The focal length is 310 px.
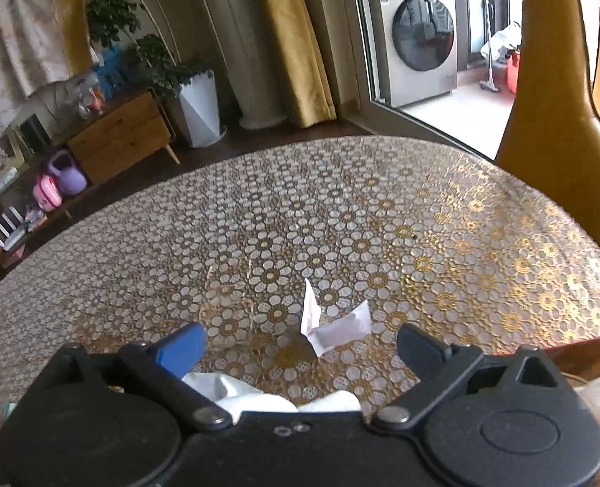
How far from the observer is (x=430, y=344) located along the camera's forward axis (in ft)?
0.349

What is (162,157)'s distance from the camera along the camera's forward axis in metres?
1.536

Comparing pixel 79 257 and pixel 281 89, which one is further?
pixel 281 89

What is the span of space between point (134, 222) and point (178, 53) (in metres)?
1.289

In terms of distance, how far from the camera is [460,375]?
73 mm

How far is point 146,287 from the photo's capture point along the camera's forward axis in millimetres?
327

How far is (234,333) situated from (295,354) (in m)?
0.060

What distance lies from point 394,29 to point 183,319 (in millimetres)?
1510

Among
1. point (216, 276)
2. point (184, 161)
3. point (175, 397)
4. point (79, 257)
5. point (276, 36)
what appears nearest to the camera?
point (175, 397)

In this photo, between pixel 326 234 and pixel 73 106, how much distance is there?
167.5 cm

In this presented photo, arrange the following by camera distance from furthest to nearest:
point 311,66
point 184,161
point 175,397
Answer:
point 184,161 > point 311,66 > point 175,397

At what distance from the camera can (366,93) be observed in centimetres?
129.1

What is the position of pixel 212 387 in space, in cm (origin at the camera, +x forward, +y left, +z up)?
(23.0, 7.3, -11.9)

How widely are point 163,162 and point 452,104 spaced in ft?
5.386

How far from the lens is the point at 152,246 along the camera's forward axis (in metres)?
0.373

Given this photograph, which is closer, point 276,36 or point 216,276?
point 216,276

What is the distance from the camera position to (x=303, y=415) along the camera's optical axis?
0.061 meters

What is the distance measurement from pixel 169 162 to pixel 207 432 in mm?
1678

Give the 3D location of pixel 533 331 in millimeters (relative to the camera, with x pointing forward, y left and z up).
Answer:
(197, -194, -72)

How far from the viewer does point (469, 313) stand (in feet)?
0.741

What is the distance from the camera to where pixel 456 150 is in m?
0.372

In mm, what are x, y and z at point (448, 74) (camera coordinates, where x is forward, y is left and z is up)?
(1461, -857, 991)

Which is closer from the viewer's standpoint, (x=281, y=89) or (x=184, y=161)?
(x=281, y=89)
